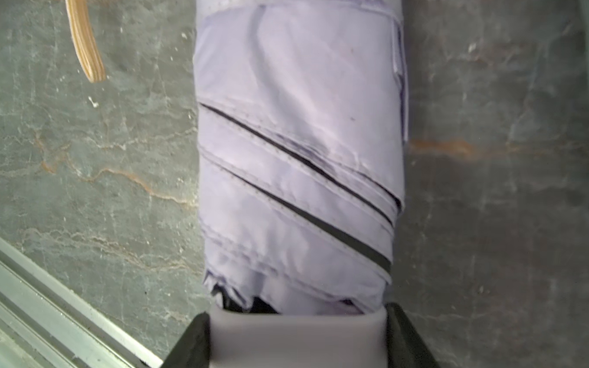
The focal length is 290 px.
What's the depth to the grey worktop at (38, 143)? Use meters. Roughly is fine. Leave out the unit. 0.19
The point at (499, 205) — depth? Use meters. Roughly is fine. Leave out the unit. 0.11
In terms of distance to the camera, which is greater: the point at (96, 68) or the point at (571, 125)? point at (96, 68)
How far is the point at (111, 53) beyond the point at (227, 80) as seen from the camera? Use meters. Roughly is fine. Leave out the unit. 0.08
